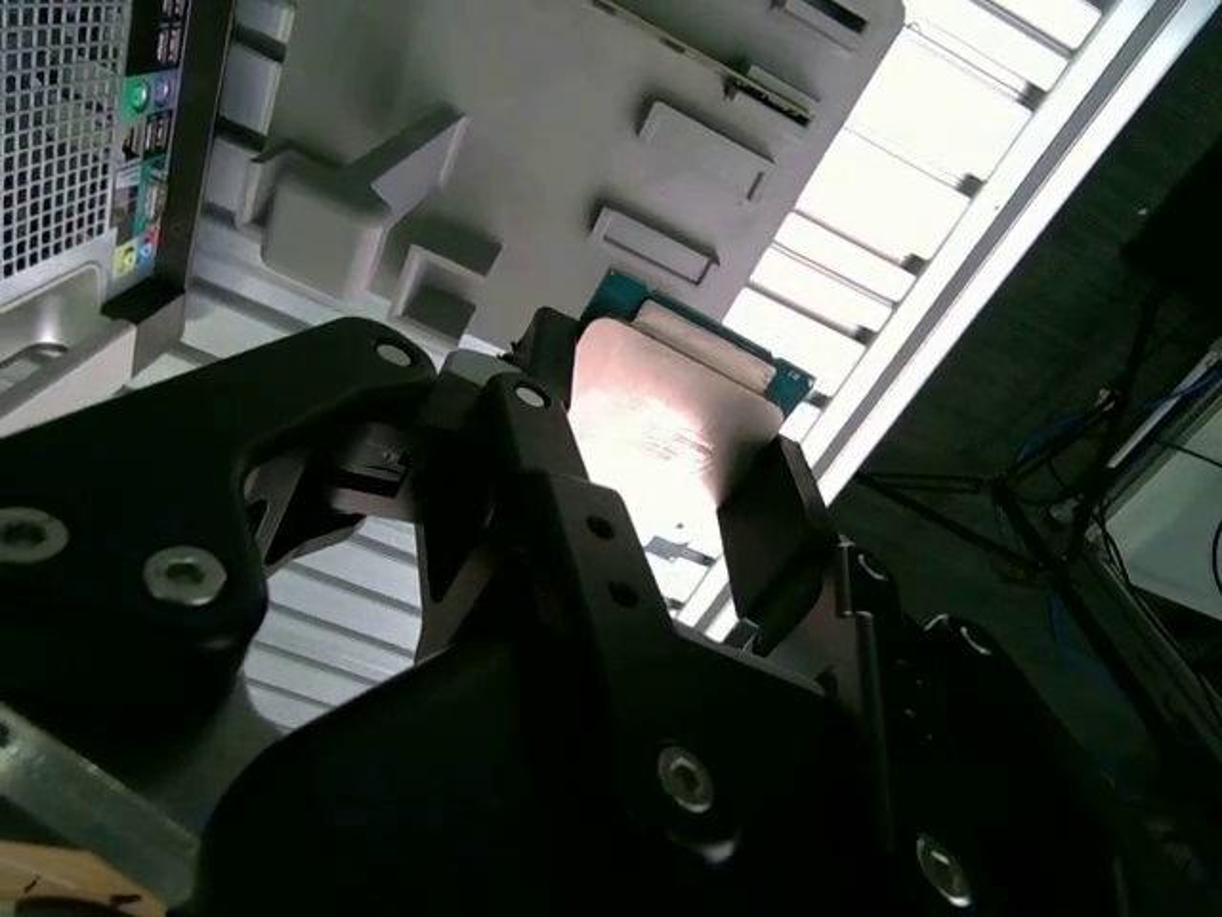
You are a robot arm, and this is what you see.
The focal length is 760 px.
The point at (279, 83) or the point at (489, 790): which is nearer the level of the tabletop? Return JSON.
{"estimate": "point at (279, 83)"}
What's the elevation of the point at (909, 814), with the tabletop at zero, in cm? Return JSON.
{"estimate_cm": 30}
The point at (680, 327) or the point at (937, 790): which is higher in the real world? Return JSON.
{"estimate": "point at (937, 790)"}
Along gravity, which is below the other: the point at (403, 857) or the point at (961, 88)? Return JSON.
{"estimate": "point at (961, 88)"}
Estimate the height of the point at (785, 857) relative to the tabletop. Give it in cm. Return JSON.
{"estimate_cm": 31}
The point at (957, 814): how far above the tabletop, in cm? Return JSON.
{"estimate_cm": 30}
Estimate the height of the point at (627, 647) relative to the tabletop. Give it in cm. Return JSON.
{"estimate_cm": 29}
